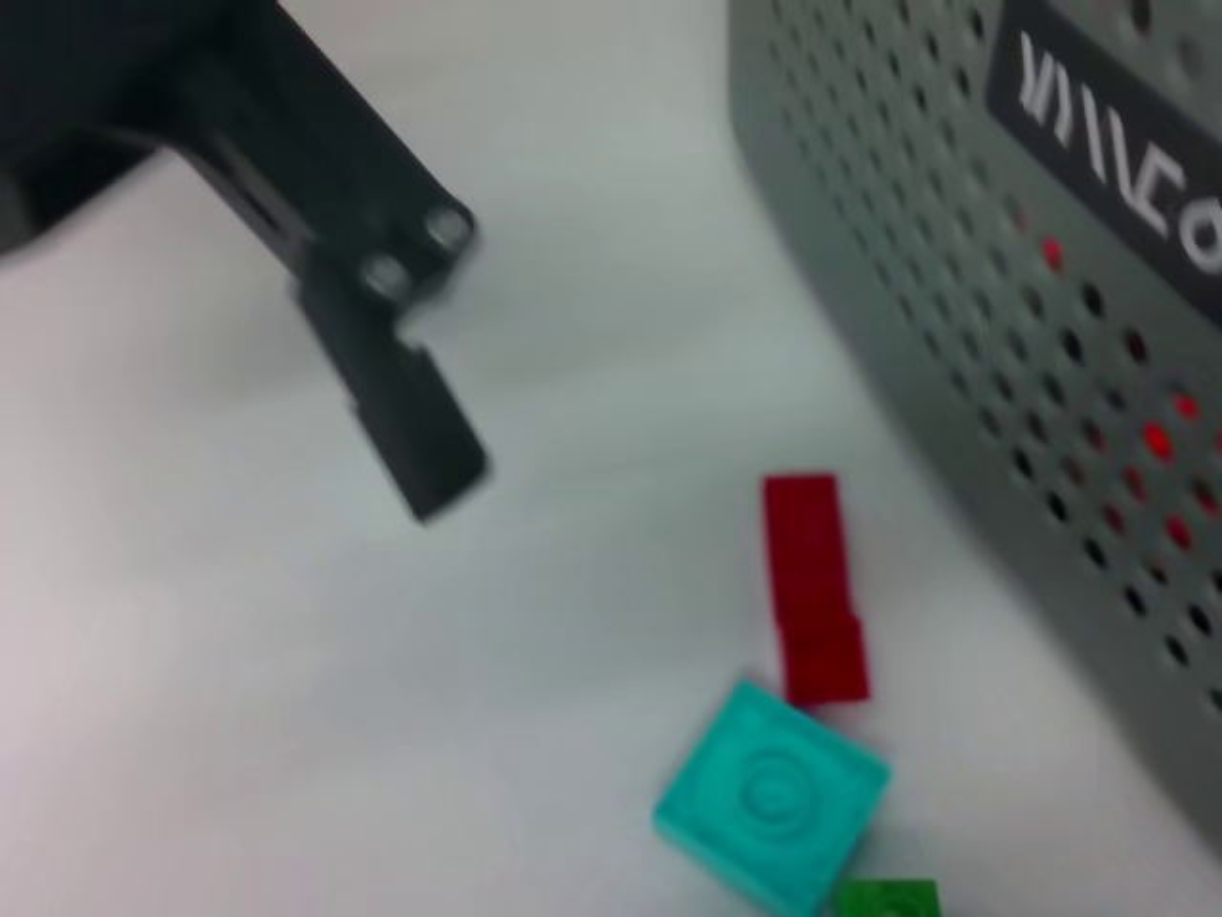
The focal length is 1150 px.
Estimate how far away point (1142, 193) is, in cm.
15.8
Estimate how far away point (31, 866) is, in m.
0.217
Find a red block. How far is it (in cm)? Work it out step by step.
Position in the image: (812, 583)
Edge pixels: (772, 595), (851, 583)
Apparent size = √((851 - 772)² + (595 - 583)²) = 80 px
Physical size ≈ 1.6 cm
Distance from the camera = focal length · physical size / apparent size = 1150 · 1.6 / 80 = 23.0 cm
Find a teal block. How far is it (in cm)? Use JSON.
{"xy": [776, 795], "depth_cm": 20.8}
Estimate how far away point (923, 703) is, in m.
0.227
